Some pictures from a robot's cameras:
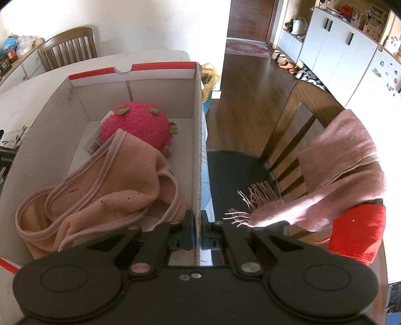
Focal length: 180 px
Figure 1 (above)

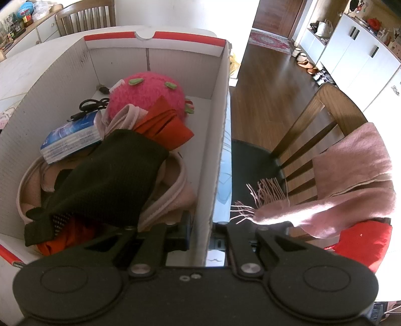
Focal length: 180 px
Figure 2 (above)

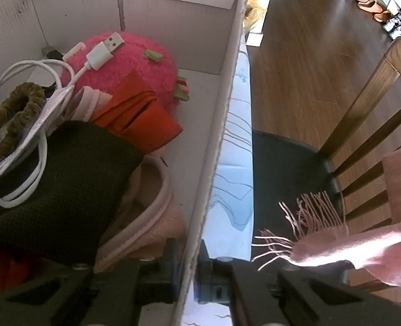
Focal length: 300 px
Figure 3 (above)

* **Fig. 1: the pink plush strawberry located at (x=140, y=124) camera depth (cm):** 23.7
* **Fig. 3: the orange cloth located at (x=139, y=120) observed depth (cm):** 18.7
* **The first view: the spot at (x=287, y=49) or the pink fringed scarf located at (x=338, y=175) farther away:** spot at (x=287, y=49)
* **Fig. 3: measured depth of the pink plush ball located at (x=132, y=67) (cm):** 19.9
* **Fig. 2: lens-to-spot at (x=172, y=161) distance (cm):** 18.1
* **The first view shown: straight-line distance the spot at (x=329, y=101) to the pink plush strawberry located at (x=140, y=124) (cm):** 49.5
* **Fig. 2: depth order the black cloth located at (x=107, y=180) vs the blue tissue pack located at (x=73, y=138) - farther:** blue tissue pack
